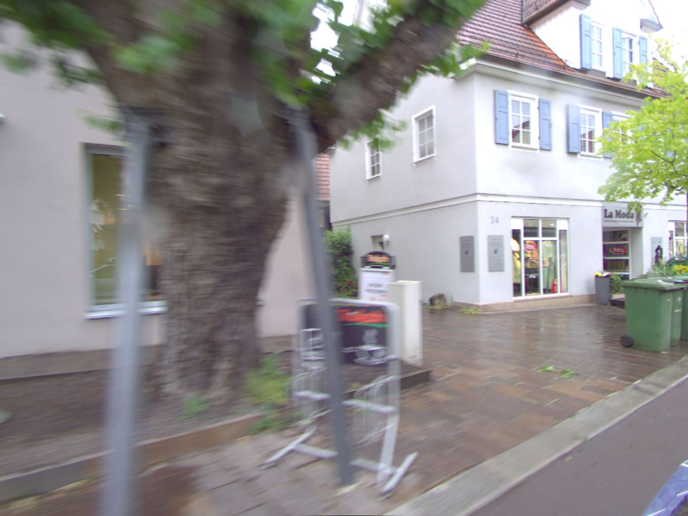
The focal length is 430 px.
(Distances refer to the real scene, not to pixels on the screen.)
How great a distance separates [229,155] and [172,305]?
5.00ft

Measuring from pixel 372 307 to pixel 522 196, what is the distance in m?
7.03

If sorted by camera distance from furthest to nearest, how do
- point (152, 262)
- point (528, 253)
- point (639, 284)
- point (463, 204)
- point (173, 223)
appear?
point (528, 253) → point (463, 204) → point (639, 284) → point (173, 223) → point (152, 262)

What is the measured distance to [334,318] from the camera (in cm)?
965

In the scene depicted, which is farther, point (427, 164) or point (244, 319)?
point (427, 164)

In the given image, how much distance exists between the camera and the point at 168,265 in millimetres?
3267

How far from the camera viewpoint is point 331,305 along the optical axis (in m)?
12.4

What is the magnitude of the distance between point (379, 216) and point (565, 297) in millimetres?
6507

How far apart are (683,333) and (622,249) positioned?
27.7 ft

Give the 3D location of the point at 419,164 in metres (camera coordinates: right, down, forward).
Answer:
(2.29, -2.73, 12.92)

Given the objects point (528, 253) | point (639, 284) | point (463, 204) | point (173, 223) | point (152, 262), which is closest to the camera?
point (152, 262)

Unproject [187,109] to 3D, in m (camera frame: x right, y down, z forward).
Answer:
(-0.81, -0.73, 2.21)

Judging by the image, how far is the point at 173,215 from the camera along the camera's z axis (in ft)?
10.2

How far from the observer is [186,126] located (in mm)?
2279

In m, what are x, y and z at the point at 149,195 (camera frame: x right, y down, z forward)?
(-1.19, -0.37, 2.64)

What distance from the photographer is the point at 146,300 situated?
2415mm

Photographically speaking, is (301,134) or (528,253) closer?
(301,134)

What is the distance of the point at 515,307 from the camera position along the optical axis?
36.8 feet

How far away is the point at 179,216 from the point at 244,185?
744 mm

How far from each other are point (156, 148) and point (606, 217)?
13.8 metres

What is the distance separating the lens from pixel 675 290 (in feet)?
21.5

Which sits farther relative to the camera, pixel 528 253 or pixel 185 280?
pixel 528 253

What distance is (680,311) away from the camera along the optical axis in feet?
22.8
